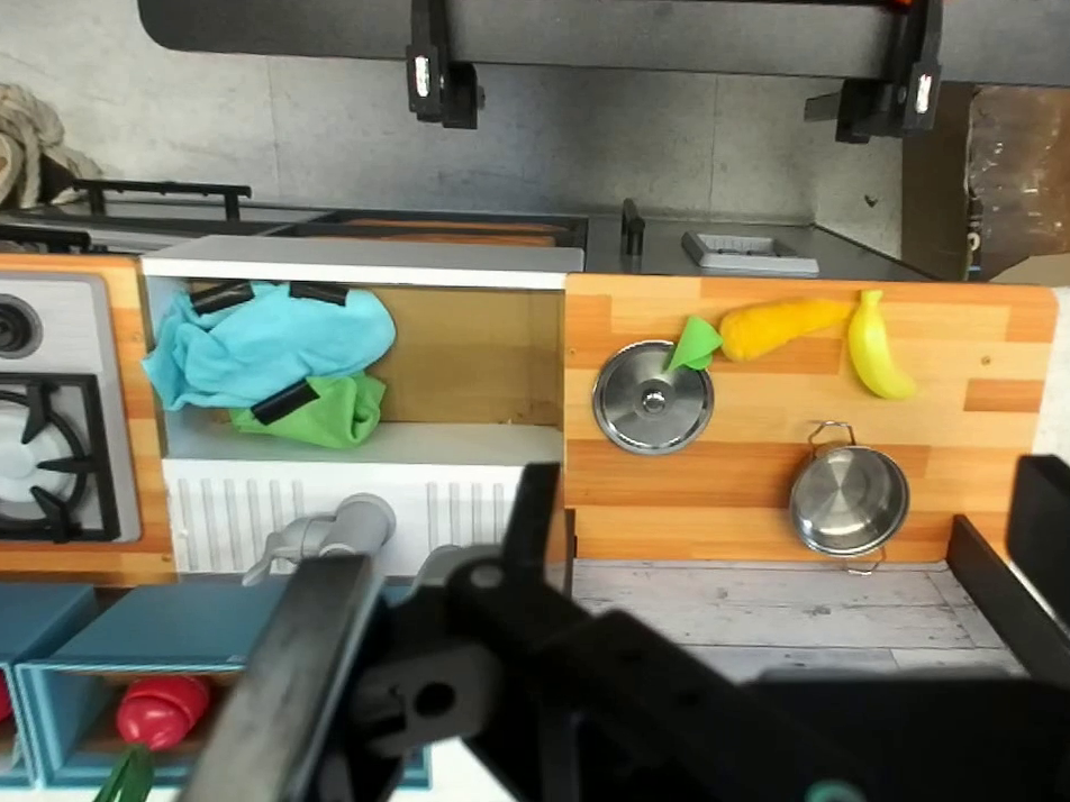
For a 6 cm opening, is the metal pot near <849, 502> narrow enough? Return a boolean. false
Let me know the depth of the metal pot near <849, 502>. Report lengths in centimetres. about 69.6 cm
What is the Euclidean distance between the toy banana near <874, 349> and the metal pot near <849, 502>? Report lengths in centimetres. about 13.9 cm
